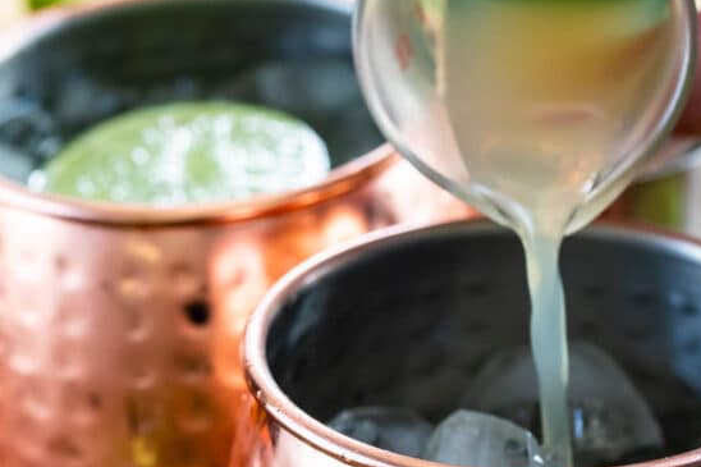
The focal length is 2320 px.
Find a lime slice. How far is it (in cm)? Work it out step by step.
Pixel: (186, 158)
Opposite edges: (32, 175), (324, 147)
Size in pixels = √((324 − 32)² + (175 − 147)²) = 293 px
True size ≈ 5.2 cm
Depth = focal length × true size / size in pixels = 2320 × 5.2 / 293 = 41.2 cm
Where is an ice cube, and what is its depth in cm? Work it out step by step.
Pixel: (589, 404)
Opposite edges: (481, 371), (663, 435)
Size in pixels = √((663 − 481)² + (435 − 371)²) = 193 px
True size ≈ 3.0 cm
Depth = focal length × true size / size in pixels = 2320 × 3.0 / 193 = 36.1 cm
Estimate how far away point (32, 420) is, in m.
0.388
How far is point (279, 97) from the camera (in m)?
0.436
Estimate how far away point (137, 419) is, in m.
0.380
